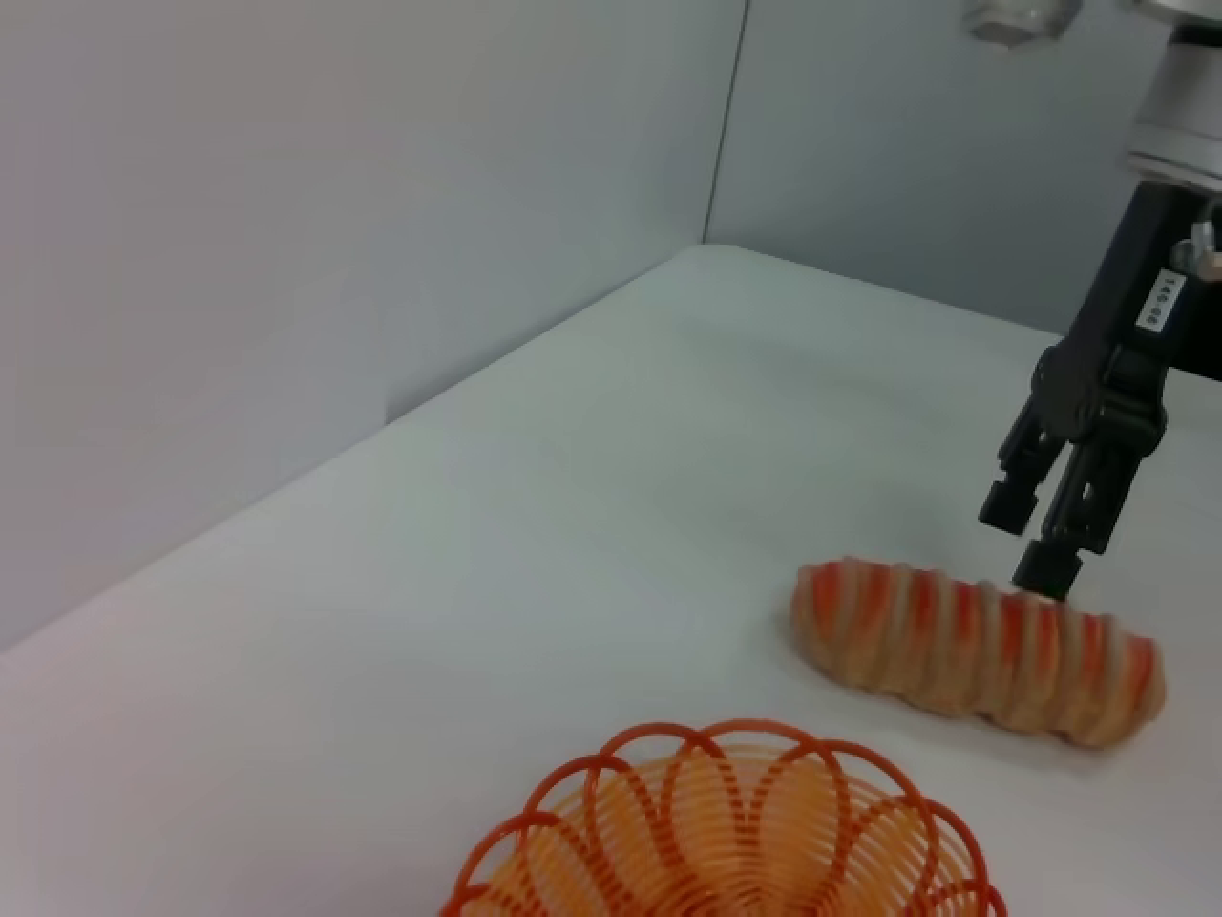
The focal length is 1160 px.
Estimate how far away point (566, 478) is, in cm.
56.0
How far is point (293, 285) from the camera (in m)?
0.482
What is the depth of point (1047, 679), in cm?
42.3
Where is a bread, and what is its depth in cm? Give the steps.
Location: (978, 648)
Endpoints: (962, 716), (992, 586)
Span in pixels = sqrt((992 - 962)^2 + (716 - 586)^2) = 133 px
Physical span: about 5.2 cm
Distance = focal length * physical span / span in pixels = 1160 * 5.2 / 133 = 45.4 cm
